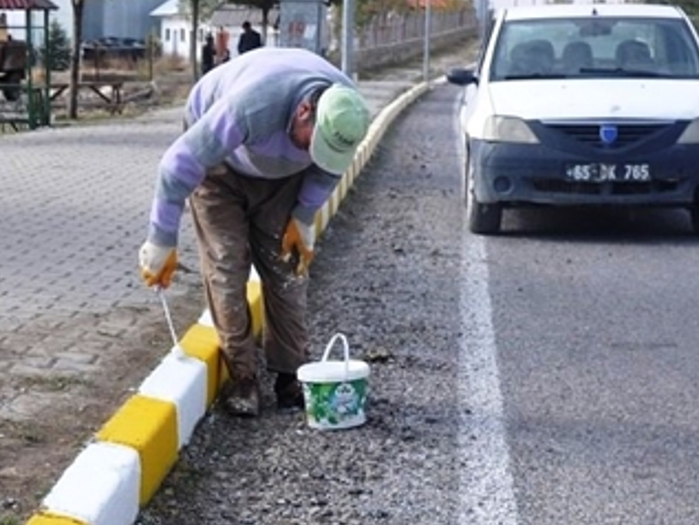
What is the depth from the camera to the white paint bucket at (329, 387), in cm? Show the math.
Edge pixels: (337, 332), (337, 430)
Actual size across the line of sight ≈ 37.9 cm
Size in the image = 430 - 332 = 98 px
Focal length ≈ 1620 px
Distance = focal length · actual size / size in the image = 1620 · 37.9 / 98 = 626.5 cm
